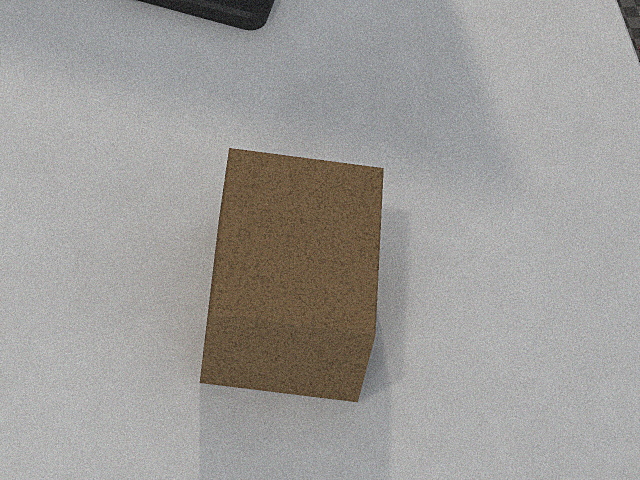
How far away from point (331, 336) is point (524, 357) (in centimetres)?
10.3

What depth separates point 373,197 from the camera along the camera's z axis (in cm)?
78.3

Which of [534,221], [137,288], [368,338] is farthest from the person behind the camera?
[534,221]

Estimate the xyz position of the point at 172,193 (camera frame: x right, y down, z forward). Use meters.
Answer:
(-0.065, -0.020, 0.834)

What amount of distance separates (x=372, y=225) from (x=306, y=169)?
0.038m

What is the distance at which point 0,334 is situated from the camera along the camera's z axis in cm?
77.7

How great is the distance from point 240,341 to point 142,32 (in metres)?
0.204

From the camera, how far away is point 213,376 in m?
0.769

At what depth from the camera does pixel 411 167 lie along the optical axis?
33.93 inches

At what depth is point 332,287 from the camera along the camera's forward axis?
2.466 ft

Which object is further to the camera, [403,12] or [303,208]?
[403,12]

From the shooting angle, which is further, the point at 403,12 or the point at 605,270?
the point at 403,12

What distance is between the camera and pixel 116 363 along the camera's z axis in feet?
2.543

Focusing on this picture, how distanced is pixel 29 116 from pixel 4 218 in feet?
0.195

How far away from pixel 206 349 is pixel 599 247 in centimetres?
19.7

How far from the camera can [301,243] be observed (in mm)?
763

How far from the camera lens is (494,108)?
89.1 centimetres

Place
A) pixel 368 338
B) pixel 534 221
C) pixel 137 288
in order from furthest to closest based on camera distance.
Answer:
pixel 534 221
pixel 137 288
pixel 368 338

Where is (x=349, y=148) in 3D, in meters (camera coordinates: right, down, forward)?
(0.013, -0.041, 0.864)

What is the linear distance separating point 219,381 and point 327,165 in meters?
0.100

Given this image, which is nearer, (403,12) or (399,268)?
(399,268)

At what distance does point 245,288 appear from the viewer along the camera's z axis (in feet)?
2.447

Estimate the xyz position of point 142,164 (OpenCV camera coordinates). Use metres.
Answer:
(-0.078, -0.033, 0.842)
